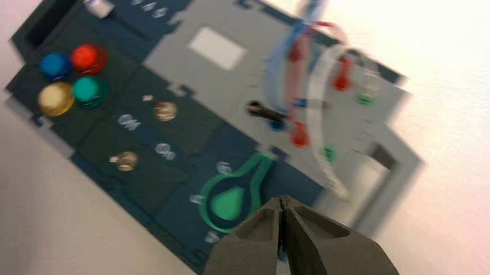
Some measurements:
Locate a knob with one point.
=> (233, 200)
